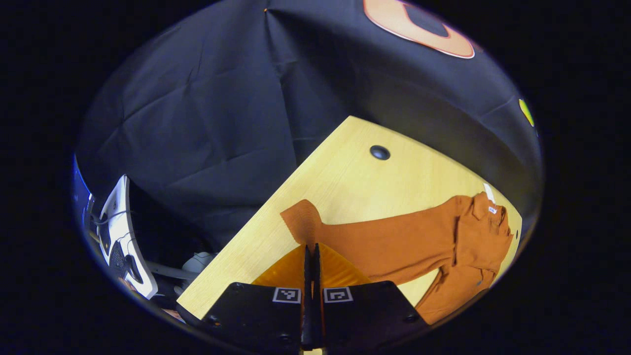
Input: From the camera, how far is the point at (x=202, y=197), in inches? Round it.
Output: Roughly 24 in.
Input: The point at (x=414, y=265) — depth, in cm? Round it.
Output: Roughly 18 cm.
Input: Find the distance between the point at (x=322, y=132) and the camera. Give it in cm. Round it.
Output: Roughly 58 cm.
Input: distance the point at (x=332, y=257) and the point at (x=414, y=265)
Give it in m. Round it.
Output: Roughly 0.19 m.
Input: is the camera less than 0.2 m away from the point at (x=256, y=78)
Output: No.
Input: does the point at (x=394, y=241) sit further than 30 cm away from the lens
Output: No.
